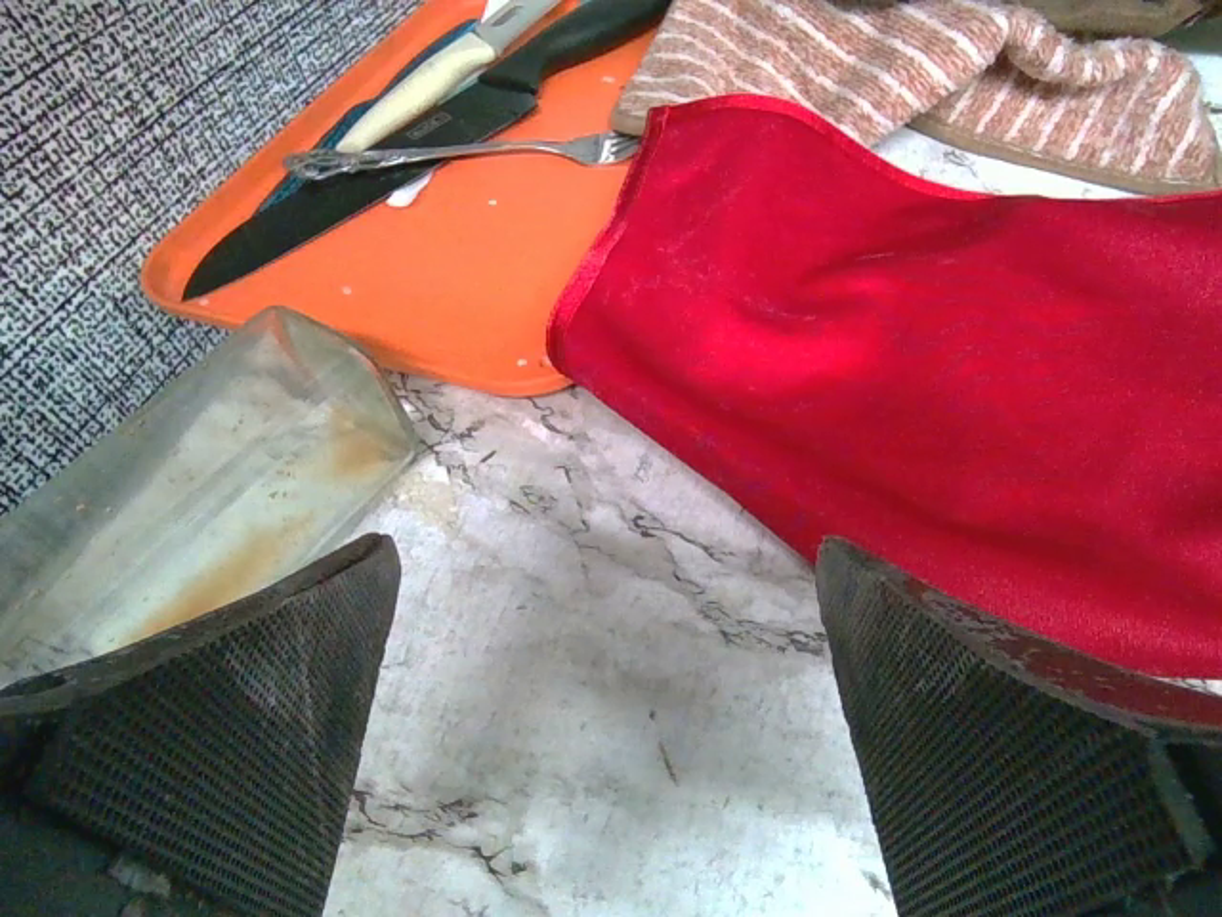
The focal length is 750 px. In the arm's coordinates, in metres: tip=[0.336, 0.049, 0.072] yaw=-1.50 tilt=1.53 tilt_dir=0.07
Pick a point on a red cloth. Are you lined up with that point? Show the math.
Red cloth: pixel (965, 383)
Spot straight below the gripper: (612, 680)
Error right in the picture ≈ 0.110 m
Error up in the picture ≈ 0.077 m
Picture right, in the arm's axes = (cos(yaw), sin(yaw)) = (cos(-1.50), sin(-1.50)) = (0.071, -0.997)
Picture up, in the arm's axes = (-sin(yaw), cos(yaw)) = (0.997, 0.071)
Move = error right * picture right + error up * picture up = 0.110 * (0.071, -0.997) + 0.077 * (0.997, 0.071) = (0.085, -0.104) m
Goal = tip + move = (0.336, 0.049) + (0.085, -0.104) = (0.421, -0.055) m
Length of the move = sqrt(0.085^2 + (-0.104)^2) = 0.134 m
Lined up (within 0.02 m)? 0.134 >= 0.02, so no
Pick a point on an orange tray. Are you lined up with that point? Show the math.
Orange tray: pixel (447, 281)
Spot straight below the gripper: (612, 680)
Error right in the picture ≈ -0.067 m
Error up in the picture ≈ 0.169 m
Picture right, in the arm's axes = (cos(yaw), sin(yaw)) = (cos(-1.50), sin(-1.50)) = (0.071, -0.997)
Picture up, in the arm's axes = (-sin(yaw), cos(yaw)) = (0.997, 0.071)
Move = error right * picture right + error up * picture up = -0.067 * (0.071, -0.997) + 0.169 * (0.997, 0.071) = (0.164, 0.079) m
Goal = tip + move = (0.336, 0.049) + (0.164, 0.079) = (0.500, 0.128) m
Length of the move = sqrt(0.164^2 + 0.079^2) = 0.182 m
Lined up (within 0.02 m)? 0.182 >= 0.02, so no
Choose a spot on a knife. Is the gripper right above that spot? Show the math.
Knife: pixel (503, 96)
Spot straight below the gripper: (612, 680)
Error right in the picture ≈ -0.054 m
Error up in the picture ≈ 0.303 m
Picture right, in the arm's axes = (cos(yaw), sin(yaw)) = (cos(-1.50), sin(-1.50)) = (0.071, -0.997)
Picture up, in the arm's axes = (-sin(yaw), cos(yaw)) = (0.997, 0.071)
Move = error right * picture right + error up * picture up = -0.054 * (0.071, -0.997) + 0.303 * (0.997, 0.071) = (0.298, 0.075) m
Goal = tip + move = (0.336, 0.049) + (0.298, 0.075) = (0.634, 0.124) m
Length of the move = sqrt(0.298^2 + 0.075^2) = 0.307 m
Lined up (within 0.02 m)? 0.307 >= 0.02, so no
